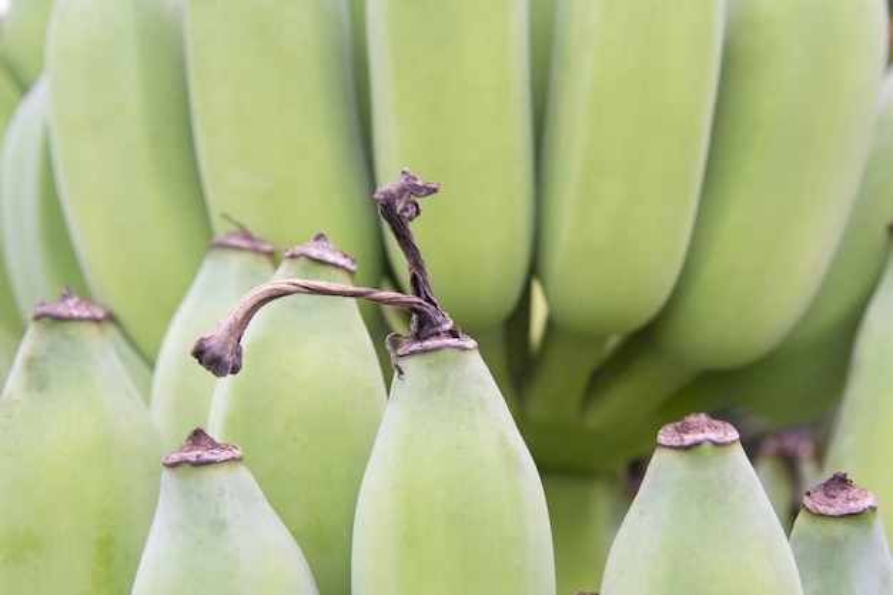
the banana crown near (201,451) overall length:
1.4 centimeters
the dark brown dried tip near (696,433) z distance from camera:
31.3 centimeters
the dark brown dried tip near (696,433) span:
1.4 centimeters
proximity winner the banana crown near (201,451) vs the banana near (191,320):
the banana crown
